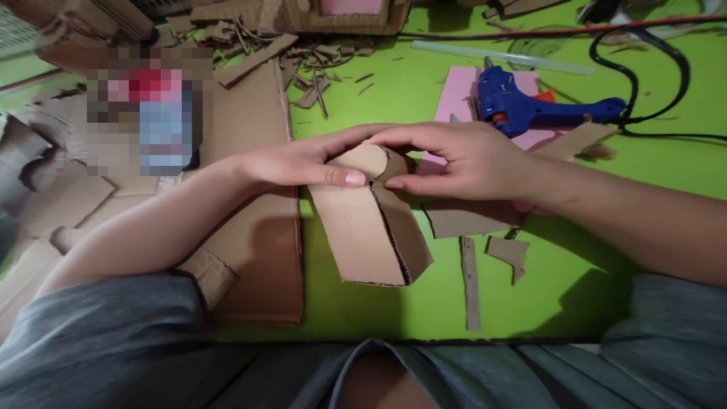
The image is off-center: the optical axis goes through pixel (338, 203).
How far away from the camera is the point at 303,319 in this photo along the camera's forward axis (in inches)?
7.81

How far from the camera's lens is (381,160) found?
122 mm

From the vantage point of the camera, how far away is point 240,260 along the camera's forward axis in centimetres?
21.6

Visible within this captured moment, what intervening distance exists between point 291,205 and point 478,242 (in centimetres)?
21.5

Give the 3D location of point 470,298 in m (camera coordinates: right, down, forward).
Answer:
(0.137, 0.132, 0.185)

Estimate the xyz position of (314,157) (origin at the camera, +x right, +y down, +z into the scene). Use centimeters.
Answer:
(-2.1, -5.0, 14.9)

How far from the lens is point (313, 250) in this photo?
0.21 m

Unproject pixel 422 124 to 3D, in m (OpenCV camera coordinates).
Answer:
(0.054, -0.066, 0.114)

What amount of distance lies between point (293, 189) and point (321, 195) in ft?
0.22

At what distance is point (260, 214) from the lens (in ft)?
0.72

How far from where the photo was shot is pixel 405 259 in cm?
12.6

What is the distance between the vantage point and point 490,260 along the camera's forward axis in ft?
0.61

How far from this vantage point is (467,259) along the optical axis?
189 mm

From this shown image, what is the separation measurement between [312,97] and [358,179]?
197mm

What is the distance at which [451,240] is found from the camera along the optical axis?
0.20m

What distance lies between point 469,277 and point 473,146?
0.18 m
